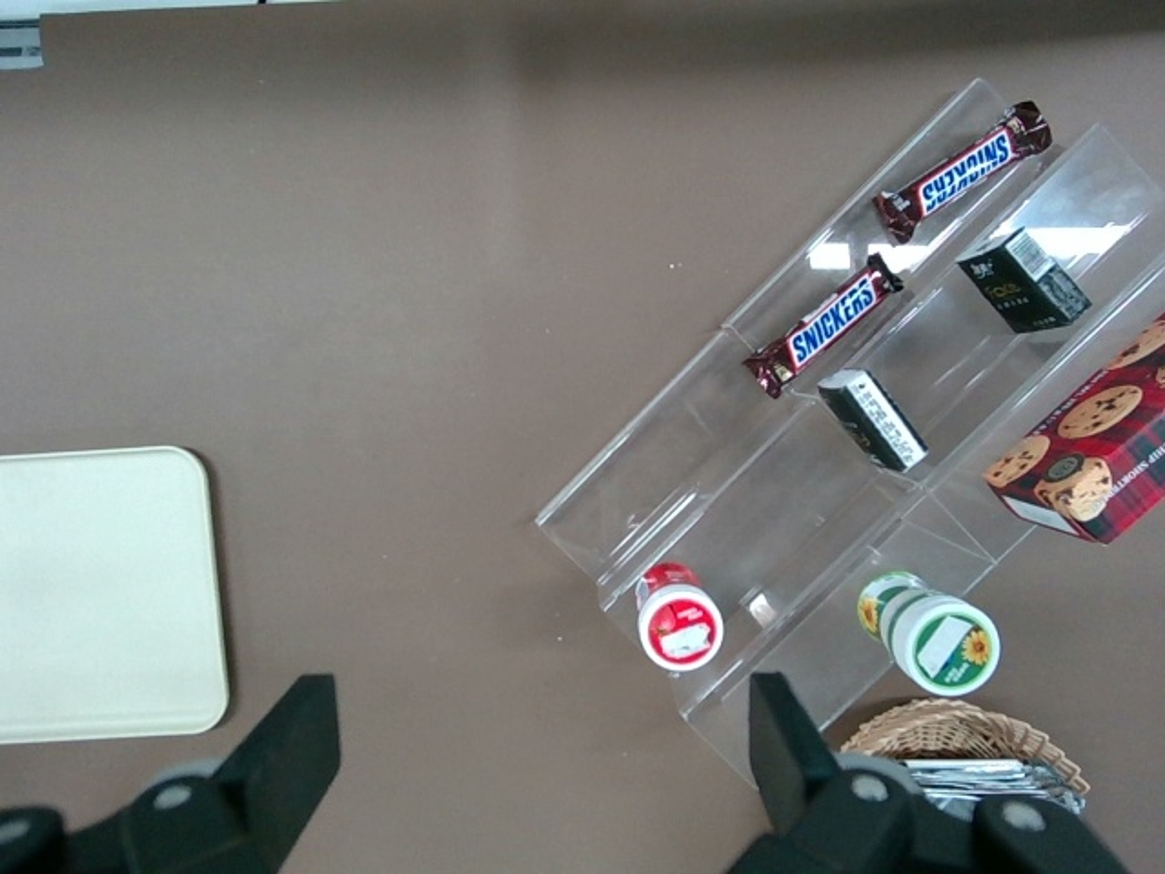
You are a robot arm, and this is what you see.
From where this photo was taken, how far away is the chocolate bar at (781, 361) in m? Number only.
0.53

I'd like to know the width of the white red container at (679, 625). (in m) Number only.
0.05

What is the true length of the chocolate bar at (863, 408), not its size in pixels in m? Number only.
0.08

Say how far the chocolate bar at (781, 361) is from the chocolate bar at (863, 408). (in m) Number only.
0.09

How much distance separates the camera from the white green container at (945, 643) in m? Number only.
0.38

